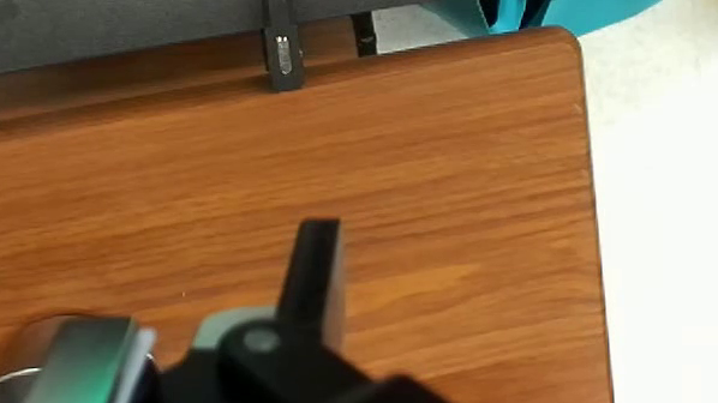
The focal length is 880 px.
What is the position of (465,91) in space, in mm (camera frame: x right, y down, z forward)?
(58, -60, 474)

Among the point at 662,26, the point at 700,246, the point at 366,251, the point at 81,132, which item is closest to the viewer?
the point at 81,132

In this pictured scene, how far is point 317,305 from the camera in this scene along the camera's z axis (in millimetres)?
128

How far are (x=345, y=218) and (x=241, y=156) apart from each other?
6.6 cm

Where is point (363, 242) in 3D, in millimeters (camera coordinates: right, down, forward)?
(3, 23, 496)

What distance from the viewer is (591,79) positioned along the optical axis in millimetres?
1244

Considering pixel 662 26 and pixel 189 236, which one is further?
pixel 662 26

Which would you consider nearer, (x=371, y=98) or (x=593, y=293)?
(x=371, y=98)

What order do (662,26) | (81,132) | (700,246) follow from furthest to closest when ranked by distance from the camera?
(700,246) → (662,26) → (81,132)

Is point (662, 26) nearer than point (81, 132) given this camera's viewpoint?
No

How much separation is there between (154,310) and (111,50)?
0.142m

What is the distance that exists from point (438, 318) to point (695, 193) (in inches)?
36.50

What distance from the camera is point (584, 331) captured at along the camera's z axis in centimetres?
52.7

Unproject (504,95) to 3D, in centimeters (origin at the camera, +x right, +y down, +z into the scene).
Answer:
(8.0, -5.8, 47.6)

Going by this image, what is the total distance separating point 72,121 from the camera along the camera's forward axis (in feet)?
1.522

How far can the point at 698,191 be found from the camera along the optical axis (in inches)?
51.59

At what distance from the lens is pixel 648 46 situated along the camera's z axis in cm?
123.3

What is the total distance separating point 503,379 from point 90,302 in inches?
9.46

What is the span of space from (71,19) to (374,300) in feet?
0.727

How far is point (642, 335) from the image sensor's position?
1.380m

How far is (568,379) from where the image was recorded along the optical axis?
53.7cm

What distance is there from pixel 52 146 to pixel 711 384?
1.251 metres

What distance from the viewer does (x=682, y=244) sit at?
1.336 meters
